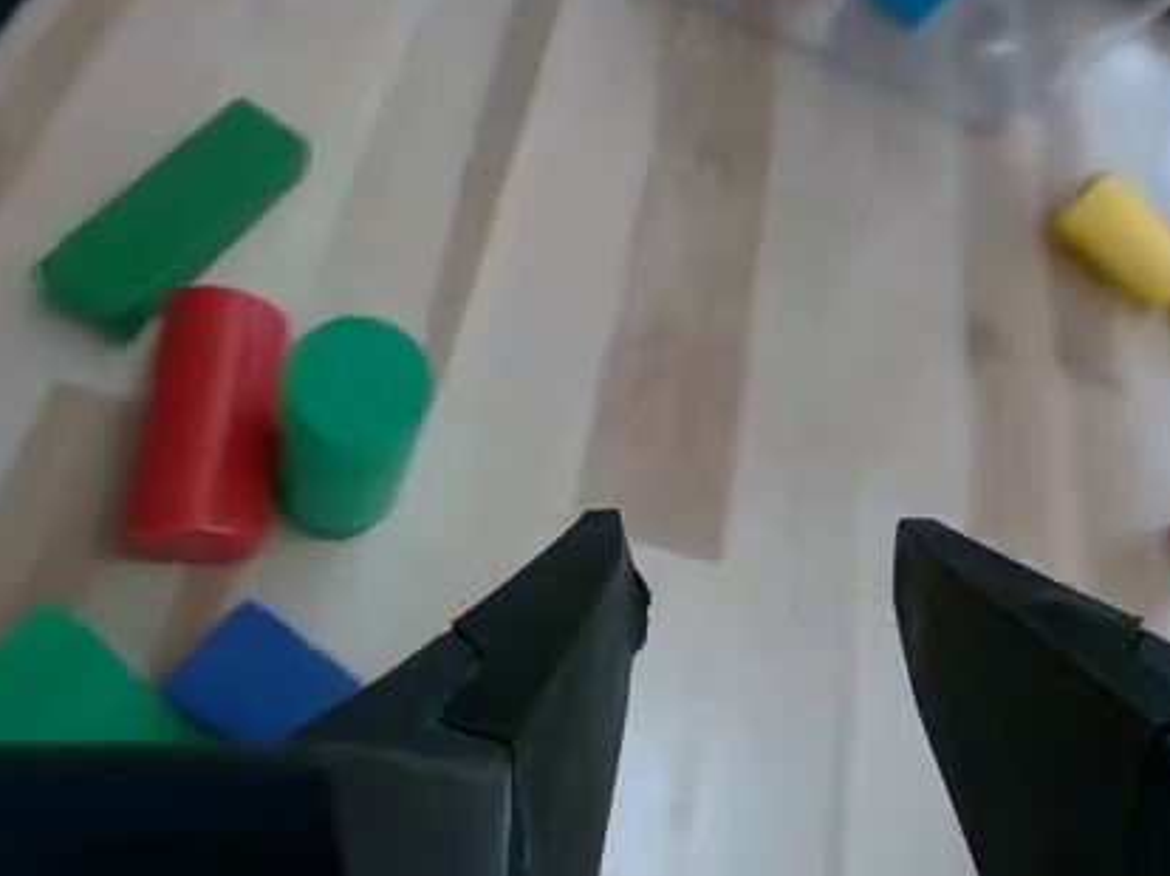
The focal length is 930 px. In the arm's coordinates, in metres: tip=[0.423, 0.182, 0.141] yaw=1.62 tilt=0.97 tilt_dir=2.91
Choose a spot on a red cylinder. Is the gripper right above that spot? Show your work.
Red cylinder: pixel (202, 473)
Where the gripper would land: (514, 756)
Offset right in the image ≈ -0.080 m
Offset up in the image ≈ 0.048 m
Image right, in the arm's axes = (cos(yaw), sin(yaw)) = (cos(1.62), sin(1.62)) = (-0.049, 0.999)
Image up, in the arm's axes = (-sin(yaw), cos(yaw)) = (-0.999, -0.049)
Move = offset right × image right + offset up × image up = -0.080 × (-0.049, 0.999) + 0.048 × (-0.999, -0.049) = (-0.044, -0.082) m
Target = tip + move = (0.423, 0.182) + (-0.044, -0.082) = (0.379, 0.100) m
Length of the move = √((-0.044)² + (-0.082)²) = 0.093 m
Lined up (within 0.02 m)? 0.093 ≥ 0.02, so no
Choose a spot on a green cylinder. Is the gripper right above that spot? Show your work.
Green cylinder: pixel (360, 371)
Where the gripper would land: (514, 756)
Offset right in the image ≈ -0.051 m
Offset up in the image ≈ 0.061 m
Image right, in the arm's axes = (cos(yaw), sin(yaw)) = (cos(1.62), sin(1.62)) = (-0.049, 0.999)
Image up, in the arm's axes = (-sin(yaw), cos(yaw)) = (-0.999, -0.049)
Move = offset right × image right + offset up × image up = -0.051 × (-0.049, 0.999) + 0.061 × (-0.999, -0.049) = (-0.058, -0.054) m
Target = tip + move = (0.423, 0.182) + (-0.058, -0.054) = (0.365, 0.128) m
Length of the move = √((-0.058)² + (-0.054)²) = 0.079 m
Lined up (within 0.02 m)? 0.079 ≥ 0.02, so no
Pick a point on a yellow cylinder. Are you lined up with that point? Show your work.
Yellow cylinder: pixel (1137, 252)
Where the gripper would land: (514, 756)
Offset right in the image ≈ 0.236 m
Offset up in the image ≈ 0.210 m
Image right, in the arm's axes = (cos(yaw), sin(yaw)) = (cos(1.62), sin(1.62)) = (-0.049, 0.999)
Image up, in the arm's axes = (-sin(yaw), cos(yaw)) = (-0.999, -0.049)
Move = offset right × image right + offset up × image up = 0.236 × (-0.049, 0.999) + 0.210 × (-0.999, -0.049) = (-0.221, 0.225) m
Target = tip + move = (0.423, 0.182) + (-0.221, 0.225) = (0.202, 0.407) m
Length of the move = √((-0.221)² + 0.225²) = 0.315 m
Lined up (within 0.02 m)? 0.315 ≥ 0.02, so no
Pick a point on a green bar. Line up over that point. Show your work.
Green bar: pixel (176, 219)
Where the gripper would land: (514, 756)
Offset right in the image ≈ -0.104 m
Offset up in the image ≈ 0.118 m
Image right, in the arm's axes = (cos(yaw), sin(yaw)) = (cos(1.62), sin(1.62)) = (-0.049, 0.999)
Image up, in the arm's axes = (-sin(yaw), cos(yaw)) = (-0.999, -0.049)
Move = offset right × image right + offset up × image up = -0.104 × (-0.049, 0.999) + 0.118 × (-0.999, -0.049) = (-0.113, -0.110) m
Target = tip + move = (0.423, 0.182) + (-0.113, -0.110) = (0.310, 0.072) m
Length of the move = √((-0.113)² + (-0.110)²) = 0.158 m
Lined up to begin with (within 0.02 m)? 0.158 ≥ 0.02, so no
